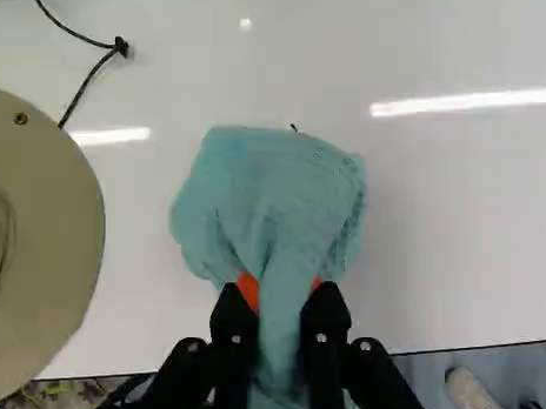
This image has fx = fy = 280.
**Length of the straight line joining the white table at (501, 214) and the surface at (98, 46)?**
approx. 0.415 m

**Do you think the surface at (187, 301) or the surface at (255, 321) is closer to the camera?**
the surface at (255, 321)

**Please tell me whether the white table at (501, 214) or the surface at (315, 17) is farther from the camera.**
the surface at (315, 17)

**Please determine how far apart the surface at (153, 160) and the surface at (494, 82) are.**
approx. 0.338 m

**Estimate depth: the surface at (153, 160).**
approx. 0.283 m

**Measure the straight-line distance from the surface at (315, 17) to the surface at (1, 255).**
approx. 0.374 m

